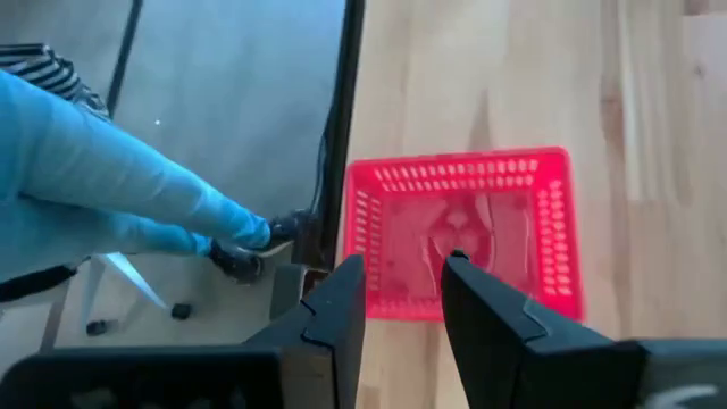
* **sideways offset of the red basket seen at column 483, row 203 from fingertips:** Right: 3.2 inches.
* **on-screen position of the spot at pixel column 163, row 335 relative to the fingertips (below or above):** Below.
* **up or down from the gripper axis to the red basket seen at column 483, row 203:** Down.
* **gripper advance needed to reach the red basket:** 7.3 inches.
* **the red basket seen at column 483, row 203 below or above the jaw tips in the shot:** Above.
